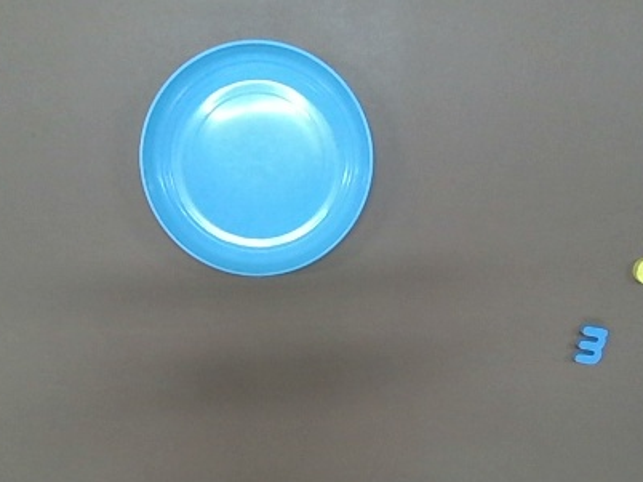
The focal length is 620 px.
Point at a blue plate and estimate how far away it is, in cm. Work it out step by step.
Position in the image: (256, 138)
Edges: (255, 40), (255, 274)
Size in pixels = 274 − 40 = 234 px
True size ≈ 19.6 cm
Depth = focal length × true size ÷ size in pixels = 620 × 19.6 ÷ 234 = 51.9 cm
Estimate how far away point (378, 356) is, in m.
0.587
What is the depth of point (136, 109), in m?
0.538
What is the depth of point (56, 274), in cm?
56.6
